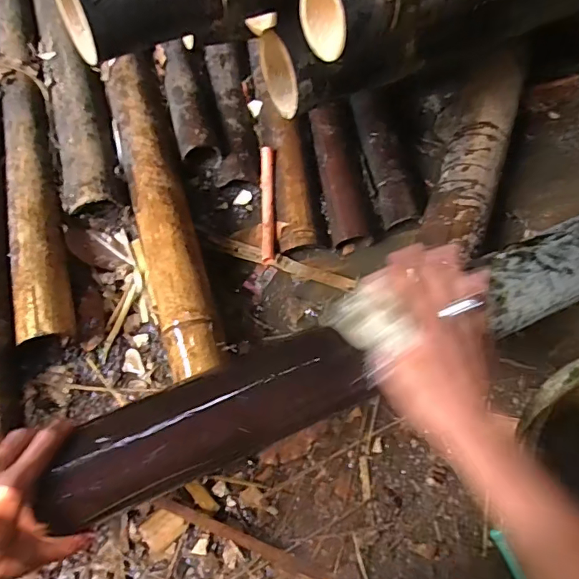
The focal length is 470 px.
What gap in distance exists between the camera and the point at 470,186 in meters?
0.666

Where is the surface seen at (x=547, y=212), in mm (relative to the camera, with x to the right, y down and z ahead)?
(413, -123, 751)

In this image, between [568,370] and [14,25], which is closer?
[568,370]

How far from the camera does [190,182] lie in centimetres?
73.1

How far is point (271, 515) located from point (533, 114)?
2.601 feet

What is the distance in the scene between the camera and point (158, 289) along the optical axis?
2.035 feet

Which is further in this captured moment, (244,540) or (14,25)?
(14,25)

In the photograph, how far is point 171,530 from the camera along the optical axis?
1.838 ft

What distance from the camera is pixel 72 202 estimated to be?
657mm

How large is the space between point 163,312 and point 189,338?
0.184ft

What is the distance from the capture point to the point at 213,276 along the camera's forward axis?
0.694 meters

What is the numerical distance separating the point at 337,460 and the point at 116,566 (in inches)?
11.40

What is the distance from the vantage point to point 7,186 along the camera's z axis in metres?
0.647

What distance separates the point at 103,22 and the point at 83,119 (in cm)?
34.2

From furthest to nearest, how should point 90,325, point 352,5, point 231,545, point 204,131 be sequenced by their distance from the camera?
point 204,131
point 90,325
point 231,545
point 352,5

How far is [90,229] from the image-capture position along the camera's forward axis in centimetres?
67.1

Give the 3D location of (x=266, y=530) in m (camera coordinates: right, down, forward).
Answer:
(-0.028, 0.293, 0.571)

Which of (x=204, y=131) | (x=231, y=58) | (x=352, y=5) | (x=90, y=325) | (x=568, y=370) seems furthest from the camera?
(x=231, y=58)

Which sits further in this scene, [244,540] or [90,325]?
[90,325]

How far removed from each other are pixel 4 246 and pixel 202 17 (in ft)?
1.307

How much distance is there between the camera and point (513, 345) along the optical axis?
70.1cm

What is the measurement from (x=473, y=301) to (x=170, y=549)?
0.444m

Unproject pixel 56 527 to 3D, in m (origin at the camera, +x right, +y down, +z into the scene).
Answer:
(-0.195, 0.199, 0.393)
